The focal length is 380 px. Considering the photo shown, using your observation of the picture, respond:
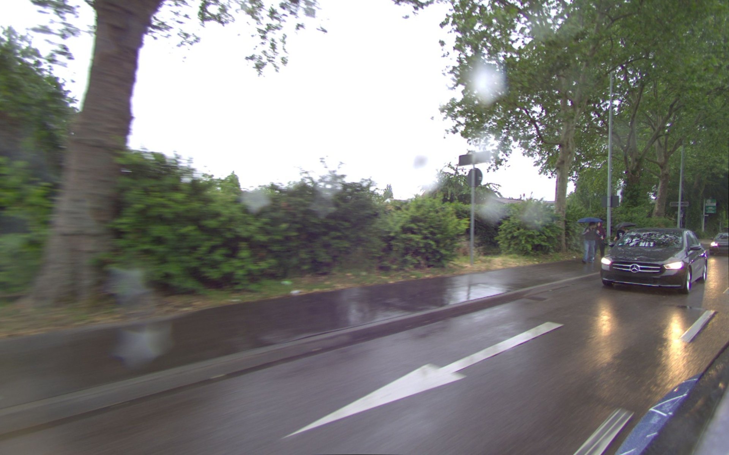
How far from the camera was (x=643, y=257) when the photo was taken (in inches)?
357

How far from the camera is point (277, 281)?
23.6 ft

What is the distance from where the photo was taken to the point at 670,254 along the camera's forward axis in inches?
348

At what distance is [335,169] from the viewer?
892cm

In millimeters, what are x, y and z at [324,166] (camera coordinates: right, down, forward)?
(-855, -1326, 9088)

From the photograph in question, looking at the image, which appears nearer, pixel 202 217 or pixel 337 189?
pixel 202 217

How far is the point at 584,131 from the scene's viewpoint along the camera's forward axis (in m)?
27.0

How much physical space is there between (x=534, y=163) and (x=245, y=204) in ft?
77.7

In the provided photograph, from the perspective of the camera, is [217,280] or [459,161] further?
[459,161]

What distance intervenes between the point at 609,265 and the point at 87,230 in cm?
1122

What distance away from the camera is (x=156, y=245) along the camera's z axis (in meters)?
5.50

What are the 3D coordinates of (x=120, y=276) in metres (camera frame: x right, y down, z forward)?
(-3.51, 0.75, 5.52)

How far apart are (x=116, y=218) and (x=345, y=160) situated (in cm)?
473

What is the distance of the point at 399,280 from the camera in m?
8.92

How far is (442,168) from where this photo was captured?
4391 cm

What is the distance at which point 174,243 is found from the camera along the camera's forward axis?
5.72 meters

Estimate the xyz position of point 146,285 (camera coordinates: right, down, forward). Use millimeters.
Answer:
(-3305, 935, 5841)

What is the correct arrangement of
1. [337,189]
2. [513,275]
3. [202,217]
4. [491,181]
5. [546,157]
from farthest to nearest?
[491,181] → [546,157] → [513,275] → [337,189] → [202,217]

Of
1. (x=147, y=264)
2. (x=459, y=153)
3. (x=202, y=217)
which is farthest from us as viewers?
(x=459, y=153)

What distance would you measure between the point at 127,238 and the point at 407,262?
626 centimetres

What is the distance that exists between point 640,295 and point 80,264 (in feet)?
35.6

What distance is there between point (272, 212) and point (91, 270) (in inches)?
126

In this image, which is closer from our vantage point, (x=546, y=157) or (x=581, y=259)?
(x=581, y=259)
